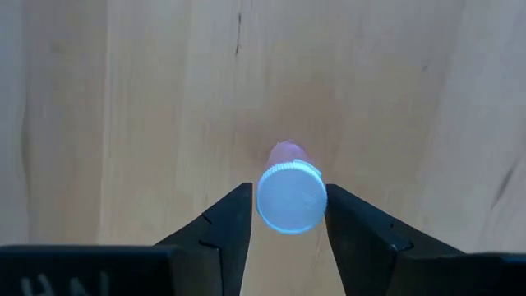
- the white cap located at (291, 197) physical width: 0.024 m
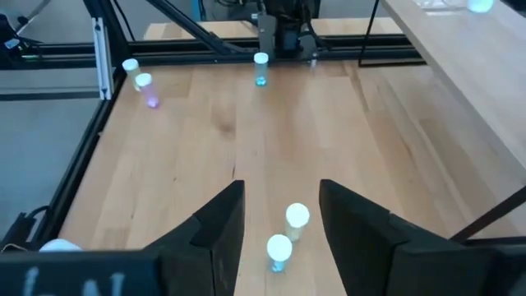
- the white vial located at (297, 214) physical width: 0.024 m
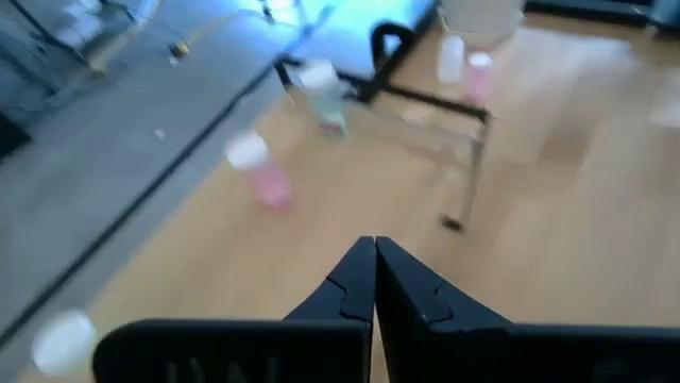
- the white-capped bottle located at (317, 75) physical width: 0.027 m
